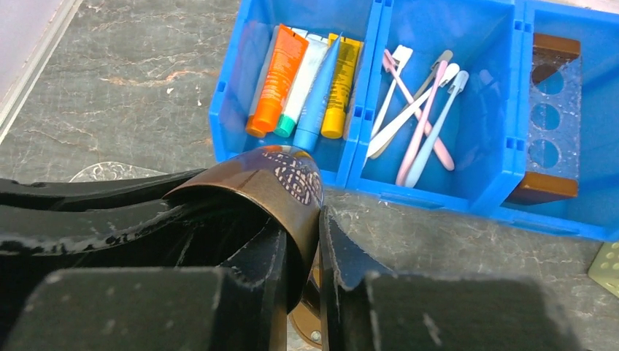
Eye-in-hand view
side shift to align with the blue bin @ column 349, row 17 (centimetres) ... 5.5 right
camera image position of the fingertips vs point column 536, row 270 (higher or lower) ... higher
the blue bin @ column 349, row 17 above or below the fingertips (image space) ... above
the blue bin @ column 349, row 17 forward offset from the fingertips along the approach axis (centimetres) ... 33.4
